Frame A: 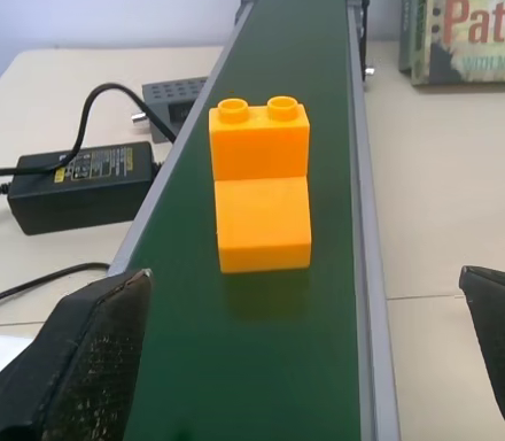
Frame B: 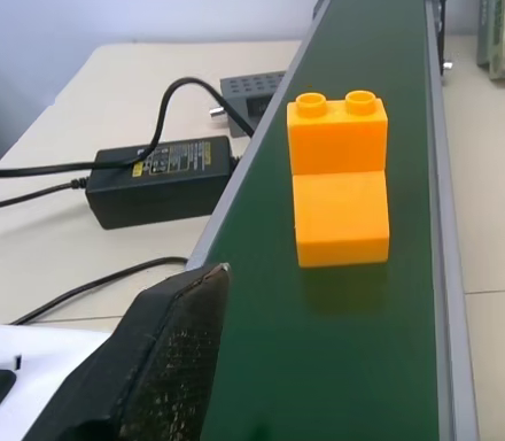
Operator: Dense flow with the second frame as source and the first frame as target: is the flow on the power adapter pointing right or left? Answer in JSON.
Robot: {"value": "left"}
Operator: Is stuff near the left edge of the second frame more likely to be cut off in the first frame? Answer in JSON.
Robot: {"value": "yes"}
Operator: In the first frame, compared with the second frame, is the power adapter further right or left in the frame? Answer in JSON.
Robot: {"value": "left"}
